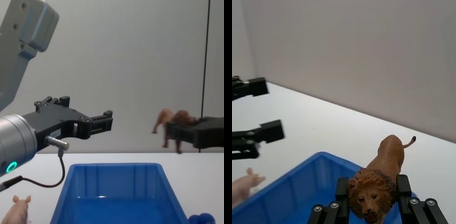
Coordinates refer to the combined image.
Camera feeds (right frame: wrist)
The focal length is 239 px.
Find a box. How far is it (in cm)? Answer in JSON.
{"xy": [288, 202], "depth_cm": 34.8}
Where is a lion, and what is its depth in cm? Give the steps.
Location: (379, 178)
Endpoints: (356, 173), (395, 186)
Size in pixels = sqrt((395 - 356)^2 + (186 - 173)^2) = 41 px
Real size: about 2.7 cm
Distance = focal length * real size / size in pixels = 239 * 2.7 / 41 = 15.7 cm
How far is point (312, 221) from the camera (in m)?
0.127
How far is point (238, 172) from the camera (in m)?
0.458
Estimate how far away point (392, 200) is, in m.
0.151
